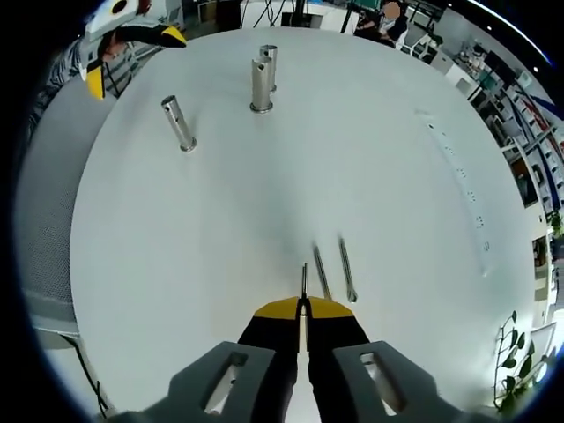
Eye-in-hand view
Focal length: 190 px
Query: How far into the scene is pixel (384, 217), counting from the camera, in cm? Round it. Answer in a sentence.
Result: Pixel (384, 217) appears at a camera distance of 16 cm.
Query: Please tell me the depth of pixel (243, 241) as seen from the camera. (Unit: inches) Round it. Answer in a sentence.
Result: From the lens, pixel (243, 241) is about 6 in away.
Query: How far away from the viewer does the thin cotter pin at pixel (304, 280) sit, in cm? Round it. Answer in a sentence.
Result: Along the camera's viewing axis, the thin cotter pin at pixel (304, 280) is 14 cm out.
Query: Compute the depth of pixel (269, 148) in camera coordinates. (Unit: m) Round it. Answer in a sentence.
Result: From where the picture was taken, pixel (269, 148) is about 0.17 m away.
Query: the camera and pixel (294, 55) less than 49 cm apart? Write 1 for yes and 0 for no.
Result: 1
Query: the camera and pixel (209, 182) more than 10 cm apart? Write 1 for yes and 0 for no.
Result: 1
